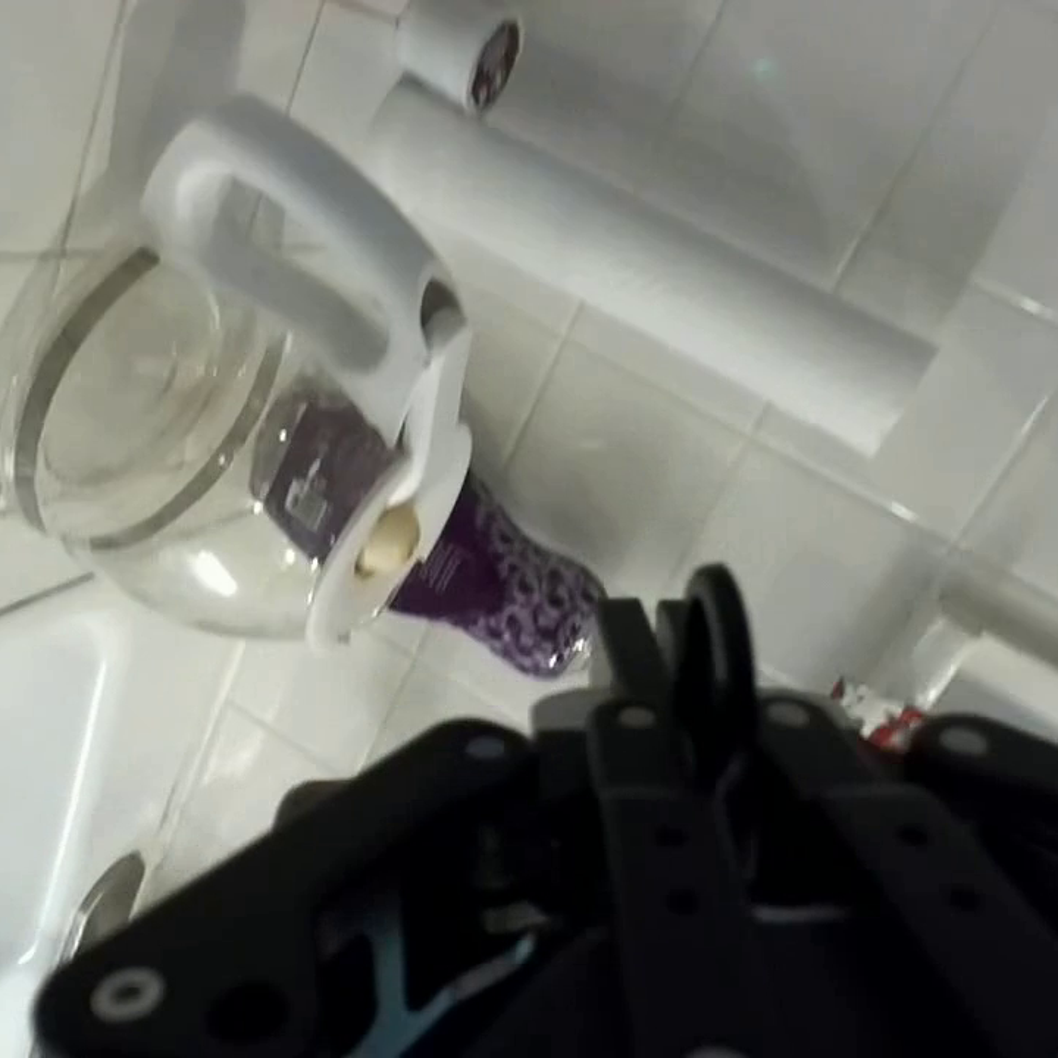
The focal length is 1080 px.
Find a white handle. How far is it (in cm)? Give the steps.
Position in the image: (238, 144)
Edge pixels: (181, 133), (428, 354)
Size in pixels = sqrt((428 - 181)^2 + (354 - 133)^2) = 331 px
Actual size: about 10.8 cm
Depth = focal length * actual size / size in pixels = 1080 * 10.8 / 331 = 35.2 cm
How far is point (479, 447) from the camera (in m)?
0.61
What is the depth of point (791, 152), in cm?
50.8
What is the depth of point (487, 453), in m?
0.61
